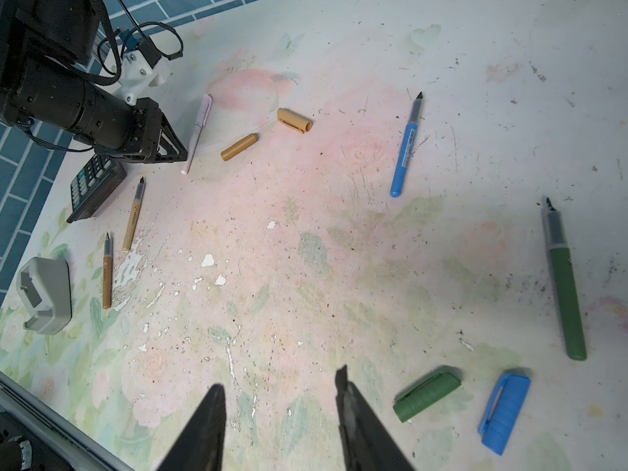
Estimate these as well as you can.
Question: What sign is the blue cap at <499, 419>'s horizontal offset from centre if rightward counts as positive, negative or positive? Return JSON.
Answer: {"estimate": "positive"}

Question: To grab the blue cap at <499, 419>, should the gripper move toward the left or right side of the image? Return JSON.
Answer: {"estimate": "right"}

